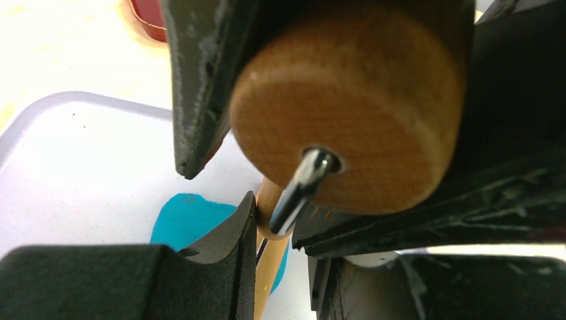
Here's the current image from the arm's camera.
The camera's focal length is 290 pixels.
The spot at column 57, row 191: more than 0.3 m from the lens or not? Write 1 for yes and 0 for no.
0
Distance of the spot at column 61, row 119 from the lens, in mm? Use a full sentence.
From the lens, the spot at column 61, row 119 is about 215 mm away.
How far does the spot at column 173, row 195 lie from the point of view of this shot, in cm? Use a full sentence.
The spot at column 173, row 195 lies at roughly 20.4 cm from the camera.
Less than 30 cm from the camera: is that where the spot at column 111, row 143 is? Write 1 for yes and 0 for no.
1
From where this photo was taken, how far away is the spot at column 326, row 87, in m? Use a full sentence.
Seen from the camera, the spot at column 326, row 87 lies at a depth of 0.039 m.
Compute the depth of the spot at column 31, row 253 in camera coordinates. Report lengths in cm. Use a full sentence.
Looking through the camera, the spot at column 31, row 253 is about 3.2 cm away.
